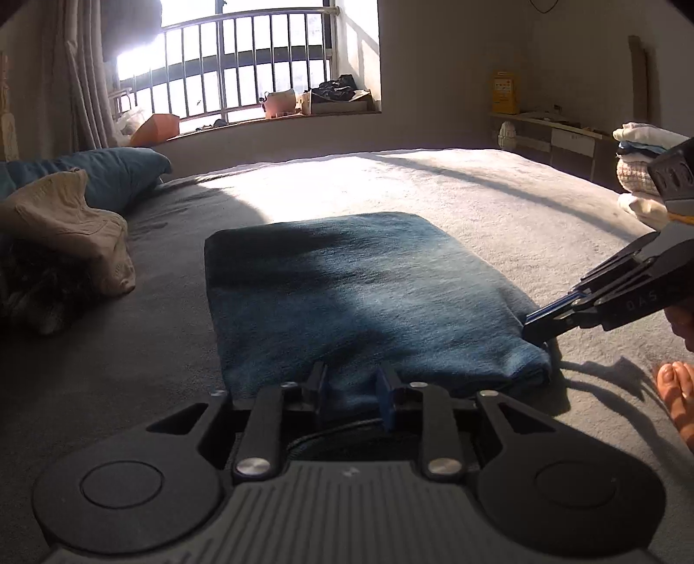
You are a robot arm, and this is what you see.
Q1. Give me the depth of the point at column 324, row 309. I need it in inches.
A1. 8.0 inches

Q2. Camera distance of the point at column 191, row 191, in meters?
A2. 0.683 meters

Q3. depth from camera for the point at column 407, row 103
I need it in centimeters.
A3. 147.9 centimeters

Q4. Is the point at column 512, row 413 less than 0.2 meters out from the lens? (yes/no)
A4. yes

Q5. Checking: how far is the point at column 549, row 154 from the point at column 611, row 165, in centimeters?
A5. 35.1 centimeters

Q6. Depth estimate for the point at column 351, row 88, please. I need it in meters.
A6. 1.616 meters

